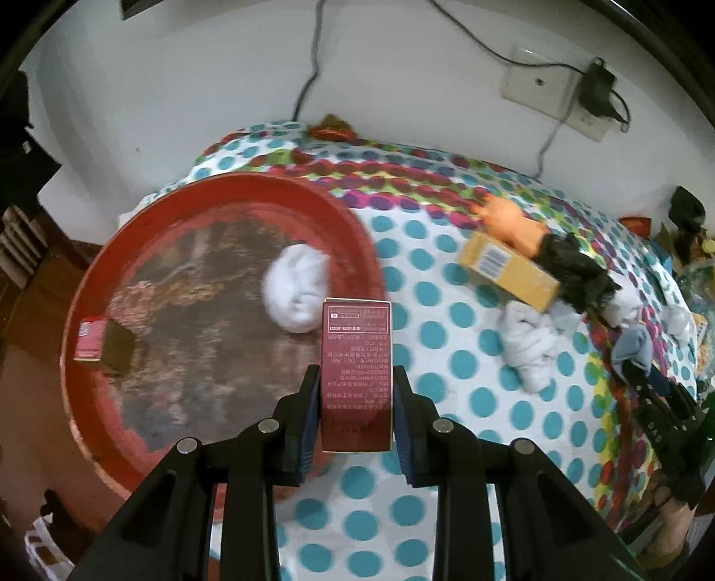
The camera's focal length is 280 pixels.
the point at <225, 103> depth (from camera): 33.5 centimeters
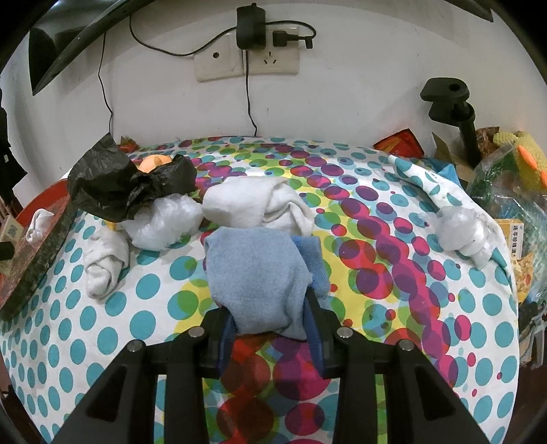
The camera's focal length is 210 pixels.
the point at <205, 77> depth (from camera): 26.5 centimeters
